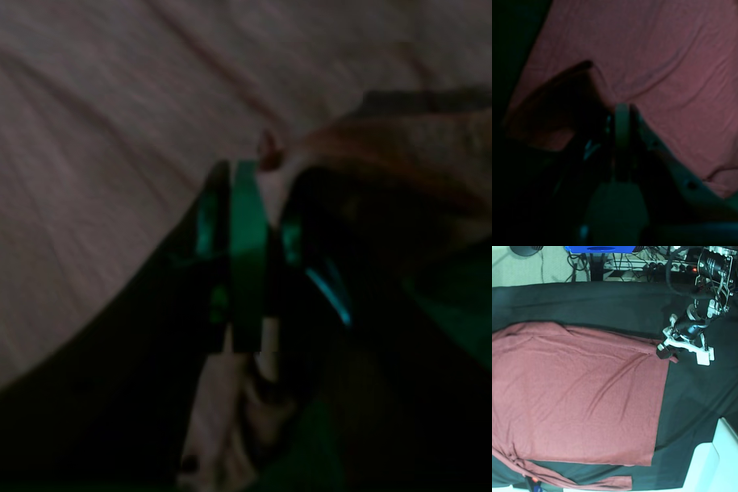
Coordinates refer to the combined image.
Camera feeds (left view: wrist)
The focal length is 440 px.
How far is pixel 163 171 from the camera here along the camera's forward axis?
7.20 inches

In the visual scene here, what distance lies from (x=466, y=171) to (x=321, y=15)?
5.9 centimetres

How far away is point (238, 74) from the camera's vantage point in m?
0.143

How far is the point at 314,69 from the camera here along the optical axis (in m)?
0.130

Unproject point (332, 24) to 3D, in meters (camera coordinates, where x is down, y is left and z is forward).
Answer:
(-0.062, -0.024, 0.121)

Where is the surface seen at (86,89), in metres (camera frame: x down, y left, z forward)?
(-0.064, 0.065, 0.181)

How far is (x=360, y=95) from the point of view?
0.126 meters

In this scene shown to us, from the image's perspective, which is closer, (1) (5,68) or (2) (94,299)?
(1) (5,68)

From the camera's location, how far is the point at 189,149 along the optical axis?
0.556ft

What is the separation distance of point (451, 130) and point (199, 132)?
0.289ft

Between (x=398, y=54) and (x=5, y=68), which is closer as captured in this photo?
(x=398, y=54)

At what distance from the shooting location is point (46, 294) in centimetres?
28.7

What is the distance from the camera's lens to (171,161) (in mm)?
177

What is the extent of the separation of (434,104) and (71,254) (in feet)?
0.671

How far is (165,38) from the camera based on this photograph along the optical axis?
5.92 inches

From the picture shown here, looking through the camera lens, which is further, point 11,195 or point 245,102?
point 11,195

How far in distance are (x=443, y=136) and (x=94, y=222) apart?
0.559 ft
